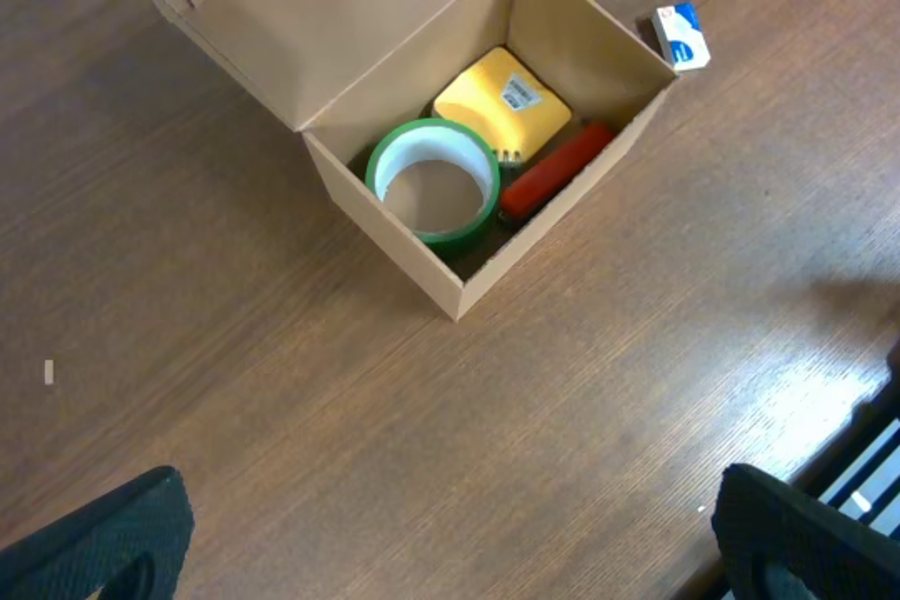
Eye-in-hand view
The horizontal direction the box at pixel (345, 64) must move in the image to reach the yellow block at pixel (497, 99) is right.
Side of the green tape roll the gripper is on (as seen in the image): right
